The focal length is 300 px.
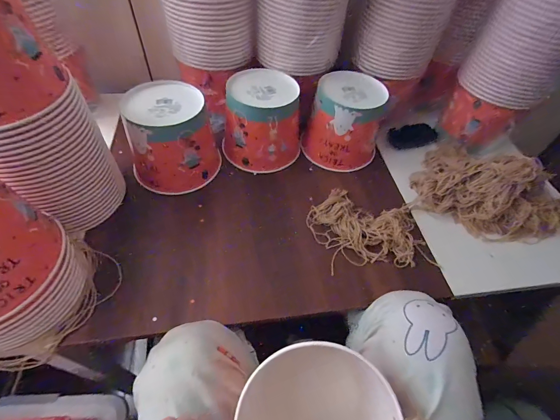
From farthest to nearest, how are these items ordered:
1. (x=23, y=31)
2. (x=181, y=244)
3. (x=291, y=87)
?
(x=291, y=87)
(x=181, y=244)
(x=23, y=31)

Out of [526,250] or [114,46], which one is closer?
[526,250]

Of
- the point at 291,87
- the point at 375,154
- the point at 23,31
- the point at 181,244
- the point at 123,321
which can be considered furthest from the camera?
the point at 375,154

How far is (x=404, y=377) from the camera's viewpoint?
0.33 meters

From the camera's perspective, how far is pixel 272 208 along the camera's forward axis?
549 mm

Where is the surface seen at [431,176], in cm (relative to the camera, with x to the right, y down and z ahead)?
(29.0, -6.3, 56.7)

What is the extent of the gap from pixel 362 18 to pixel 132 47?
1.662ft

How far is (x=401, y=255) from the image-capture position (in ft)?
1.62

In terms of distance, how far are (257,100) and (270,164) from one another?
12.3cm

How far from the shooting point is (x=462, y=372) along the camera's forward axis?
0.33 m

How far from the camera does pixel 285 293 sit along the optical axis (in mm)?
463

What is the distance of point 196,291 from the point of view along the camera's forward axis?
44.0cm

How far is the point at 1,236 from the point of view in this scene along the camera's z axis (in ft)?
0.99

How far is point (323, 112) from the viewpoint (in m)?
0.56

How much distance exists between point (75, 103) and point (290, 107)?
324 millimetres

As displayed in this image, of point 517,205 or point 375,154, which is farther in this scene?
point 375,154

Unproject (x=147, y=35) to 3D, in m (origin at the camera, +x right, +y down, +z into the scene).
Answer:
(-0.301, -0.395, 0.671)

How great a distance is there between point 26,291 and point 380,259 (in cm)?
48.2

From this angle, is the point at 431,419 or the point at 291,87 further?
the point at 291,87

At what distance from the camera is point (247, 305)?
445 mm

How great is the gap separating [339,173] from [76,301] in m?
0.50

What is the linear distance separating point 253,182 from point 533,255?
564 millimetres

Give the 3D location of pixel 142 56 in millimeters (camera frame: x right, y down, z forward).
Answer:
(-322, -362, 697)
